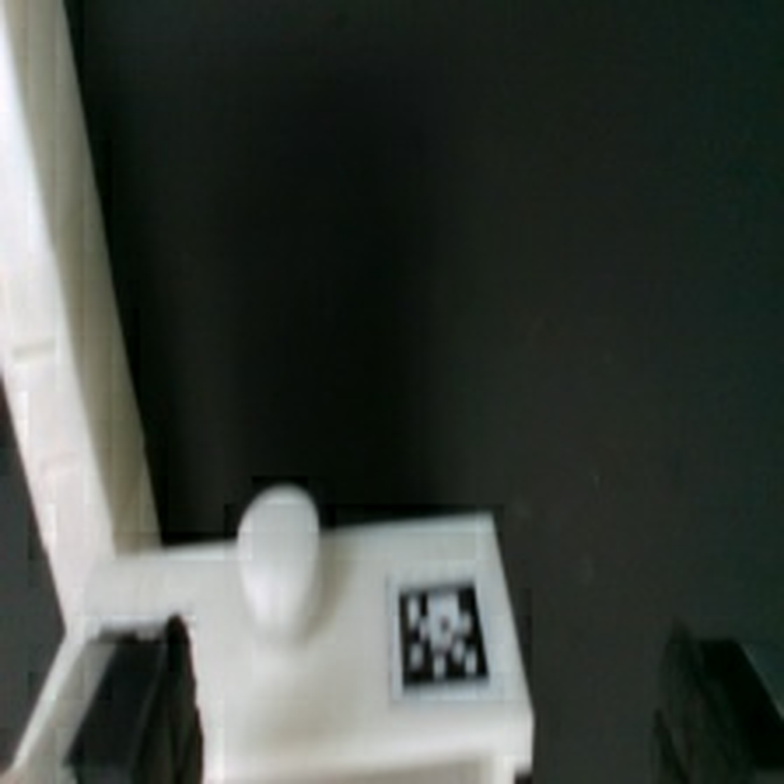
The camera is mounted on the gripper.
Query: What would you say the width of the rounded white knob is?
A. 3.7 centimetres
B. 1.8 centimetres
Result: B
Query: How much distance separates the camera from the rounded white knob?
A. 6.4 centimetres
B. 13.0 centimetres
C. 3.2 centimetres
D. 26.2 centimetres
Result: B
